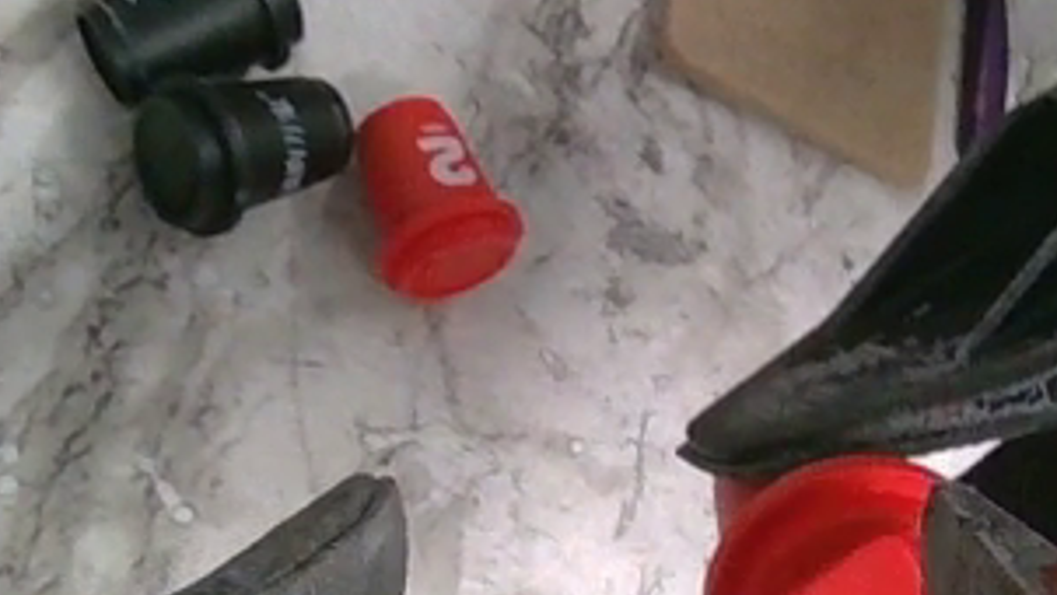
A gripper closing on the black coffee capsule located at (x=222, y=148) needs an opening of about 27mm.
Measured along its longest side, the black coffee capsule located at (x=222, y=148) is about 47mm.
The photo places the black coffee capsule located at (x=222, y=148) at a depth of 295mm.
